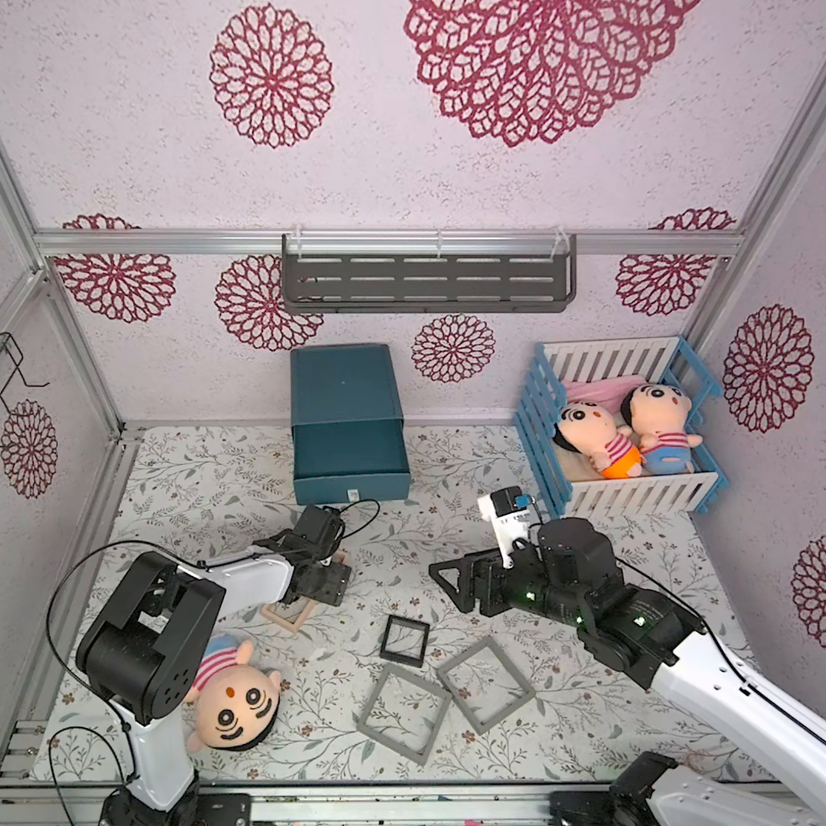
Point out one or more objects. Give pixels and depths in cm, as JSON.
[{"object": "plush doll orange pants", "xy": [587, 429], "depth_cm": 104.9}, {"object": "blue white toy crib", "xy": [605, 425], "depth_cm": 103.8}, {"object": "plush doll blue pants", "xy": [658, 412], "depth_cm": 104.5}, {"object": "black brooch box", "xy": [404, 640], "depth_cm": 93.0}]
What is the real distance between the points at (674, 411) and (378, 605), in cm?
65.2
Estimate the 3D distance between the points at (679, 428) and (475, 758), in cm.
69.7
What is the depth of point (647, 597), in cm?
55.7
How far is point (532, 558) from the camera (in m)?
0.702
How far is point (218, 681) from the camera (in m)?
0.806
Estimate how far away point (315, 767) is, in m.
0.806
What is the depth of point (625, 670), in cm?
52.9
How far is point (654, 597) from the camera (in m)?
0.554
